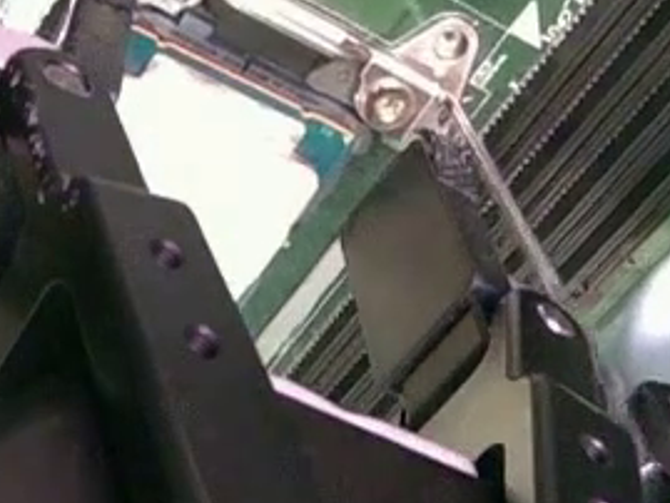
Operator: Say which is nearer to the lens: the point at (464, 354) or the point at (661, 78). Answer in a sentence.
Robot: Between the point at (464, 354) and the point at (661, 78), the one closer to the camera is the point at (464, 354).
Operator: depth from camera for the point at (514, 130)
Answer in mm. Answer in a sentence.
Robot: The distance from the camera to the point at (514, 130) is 174 mm.
Operator: Guess how far the point at (165, 63) is from the lens. Answer in mm. Answer in a sentence.
Robot: The distance from the camera to the point at (165, 63) is 153 mm.
Operator: What's the distance to the point at (265, 247) from the camera position (mm)? Answer in a sentence.
Robot: The point at (265, 247) lies at roughly 175 mm from the camera.
